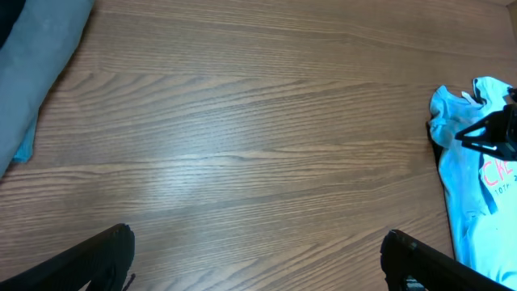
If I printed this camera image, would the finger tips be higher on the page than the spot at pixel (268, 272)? yes
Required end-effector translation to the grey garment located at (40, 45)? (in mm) left by 230mm, then up by 47mm, then forward by 221mm
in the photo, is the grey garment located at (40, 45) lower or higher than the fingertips higher
